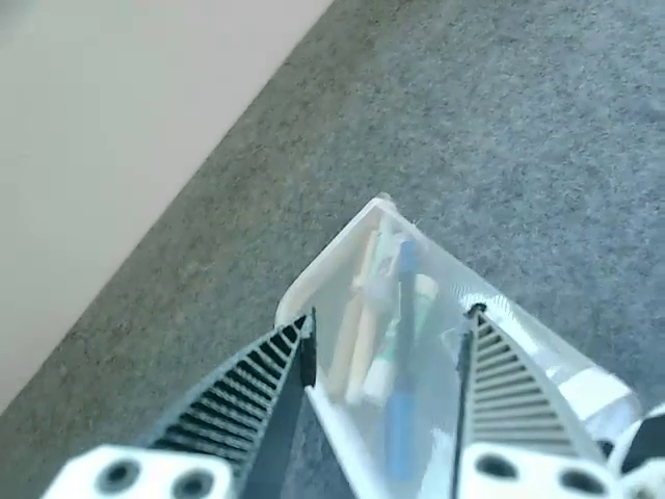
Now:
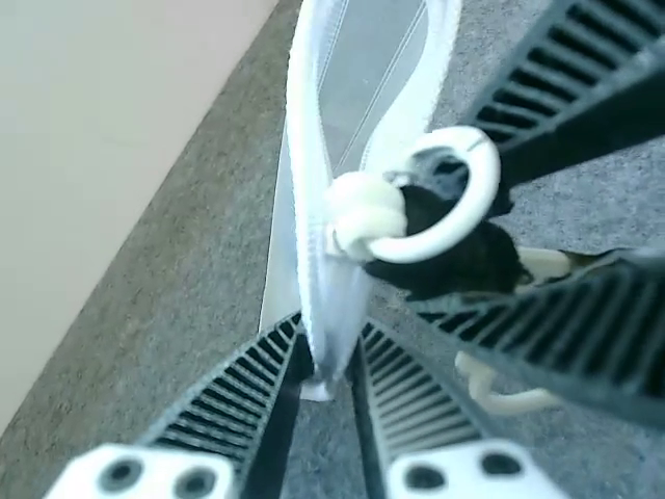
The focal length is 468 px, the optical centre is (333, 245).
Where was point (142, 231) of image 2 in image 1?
[202, 182]
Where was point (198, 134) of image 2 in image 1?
[260, 100]
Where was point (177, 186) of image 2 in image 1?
[237, 146]
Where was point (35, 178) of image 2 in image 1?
[119, 121]
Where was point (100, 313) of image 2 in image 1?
[159, 250]
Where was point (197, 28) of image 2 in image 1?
[275, 0]
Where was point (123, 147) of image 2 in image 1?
[194, 103]
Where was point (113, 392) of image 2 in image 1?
[173, 321]
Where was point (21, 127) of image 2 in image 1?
[114, 73]
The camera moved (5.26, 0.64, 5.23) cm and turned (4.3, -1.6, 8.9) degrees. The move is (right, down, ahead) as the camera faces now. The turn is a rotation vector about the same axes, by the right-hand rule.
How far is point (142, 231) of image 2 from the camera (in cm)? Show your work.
Match in image 1: (202, 182)
Lens distortion: small
Without the rotation = (202, 182) rotated by (-4.3, 1.6, -8.9) degrees = (211, 237)
Parallax in x = 211 − 142 = 69 px
Pixels from centre = 211 − 333 = -122 px
Depth = (focal length × move right − pixels from centre × move ahead) / parallax = (468 × 5.26 − (-122) × 5.23) / 69 = (2461.68 − (-638.06)) / 69 = 3099.74 / 69 = 44.9 cm
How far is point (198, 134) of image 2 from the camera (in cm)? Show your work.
Match in image 1: (260, 100)
Lens distortion: small
Without the rotation = (260, 100) rotated by (-4.3, 1.6, -8.9) degrees = (256, 150)
Parallax in x = 256 − 198 = 58 px
Pixels from centre = 256 − 333 = -77 px
Depth = (focal length × move right − pixels from centre × move ahead) / parallax = (468 × 5.26 − (-77) × 5.23) / 58 = (2461.68 − (-402.71)) / 58 = 2864.39 / 58 = 49.4 cm
